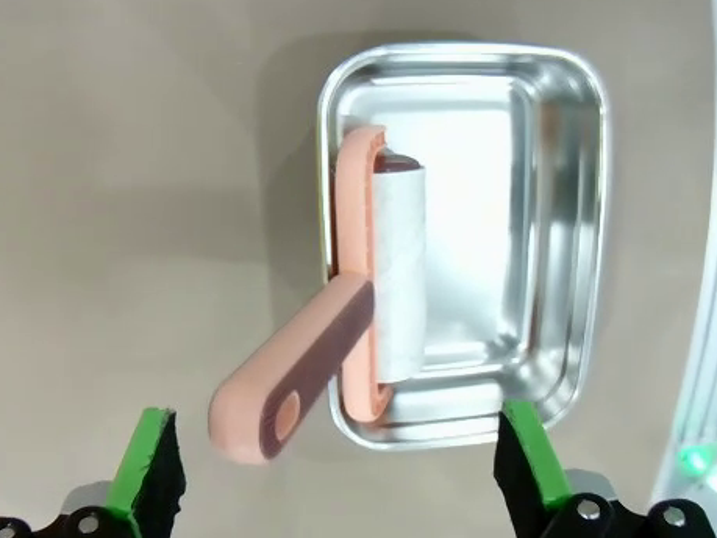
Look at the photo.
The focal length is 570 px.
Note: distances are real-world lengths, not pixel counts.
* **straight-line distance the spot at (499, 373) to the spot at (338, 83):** 7.3 in.
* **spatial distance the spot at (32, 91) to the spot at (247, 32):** 4.6 in.
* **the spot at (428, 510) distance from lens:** 13.8 in.
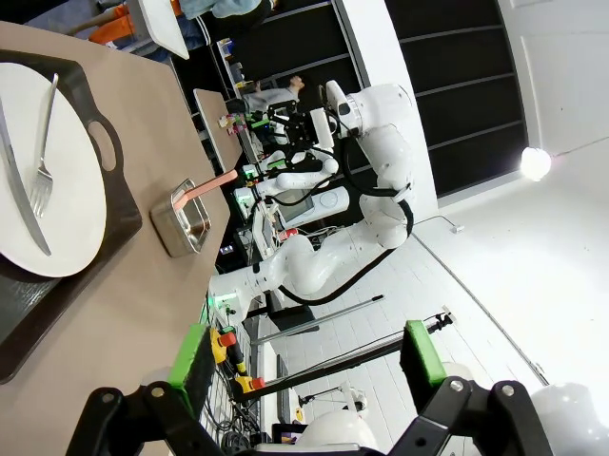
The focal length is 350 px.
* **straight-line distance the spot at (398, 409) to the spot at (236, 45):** 193.8 in.
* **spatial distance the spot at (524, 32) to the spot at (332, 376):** 226.2 in.
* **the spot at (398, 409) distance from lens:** 100.5 in.
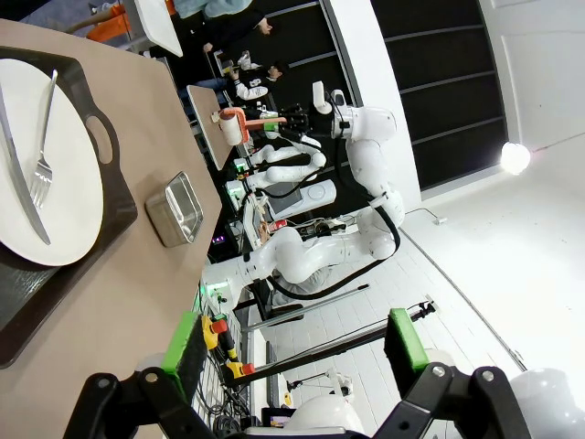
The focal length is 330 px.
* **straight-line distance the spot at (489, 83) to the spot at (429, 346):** 188.3 in.
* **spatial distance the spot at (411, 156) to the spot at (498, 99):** 87.3 in.
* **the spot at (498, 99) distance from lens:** 195.8 in.
